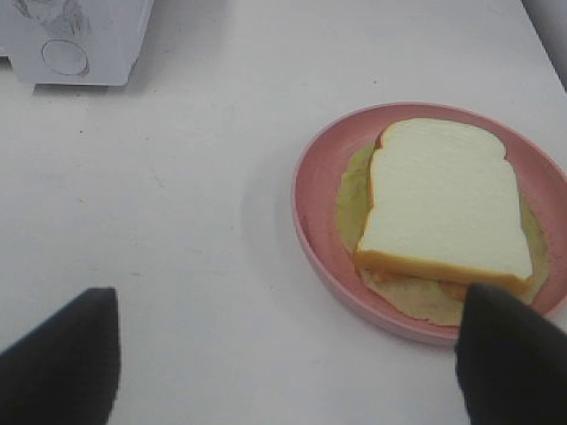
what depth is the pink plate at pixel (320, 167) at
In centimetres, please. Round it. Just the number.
46
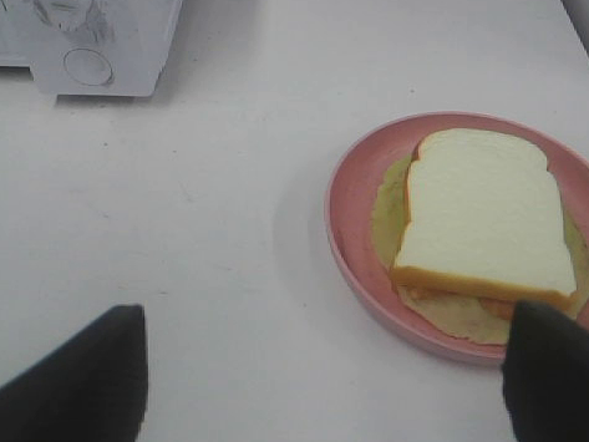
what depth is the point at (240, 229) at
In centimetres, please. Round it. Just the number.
45
